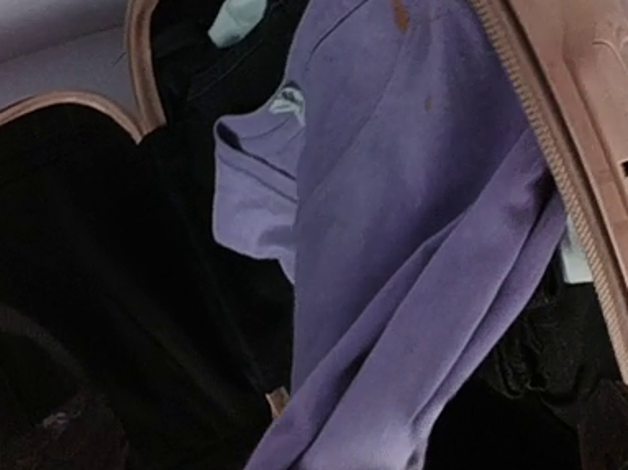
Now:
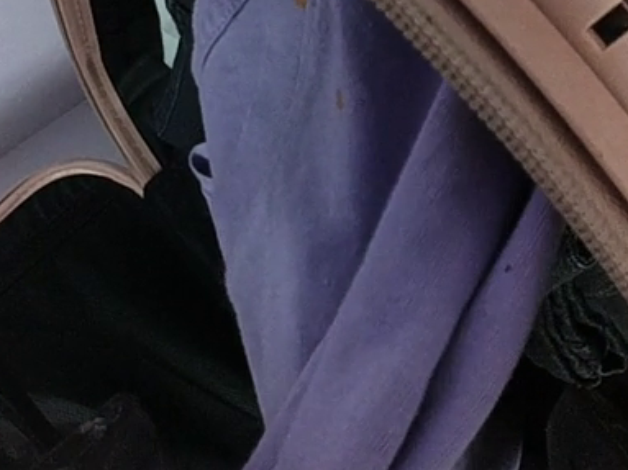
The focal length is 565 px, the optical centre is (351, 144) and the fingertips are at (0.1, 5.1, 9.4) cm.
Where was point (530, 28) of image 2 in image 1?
[596, 158]
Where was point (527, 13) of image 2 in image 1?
[596, 149]
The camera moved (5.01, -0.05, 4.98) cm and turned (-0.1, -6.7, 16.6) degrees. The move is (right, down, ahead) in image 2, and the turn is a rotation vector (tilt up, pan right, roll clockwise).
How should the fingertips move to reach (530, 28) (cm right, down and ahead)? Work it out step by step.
In image 1: (596, 158)
Lens distortion: too large to triangulate
Depth by eye ≈ 7.7 cm
Right of the camera ≈ 2.6 cm
Down from the camera ≈ -1.7 cm
From the fingertips = (right, down, depth) − fingertips = (2.6, -1.7, 7.7) − (0.1, 5.1, 9.4) = (2.5, -6.8, -1.7) cm
Would the fingertips close on that exact spot? no
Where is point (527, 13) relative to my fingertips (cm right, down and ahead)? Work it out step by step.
In image 1: (596, 149)
Lens distortion: too large to triangulate
Depth by eye ≈ 7.9 cm
Right of the camera ≈ 2.6 cm
Down from the camera ≈ -1.9 cm
From the fingertips = (right, down, depth) − fingertips = (2.6, -1.9, 7.9) − (0.1, 5.1, 9.4) = (2.5, -7.0, -1.5) cm
Would the fingertips close on that exact spot? no
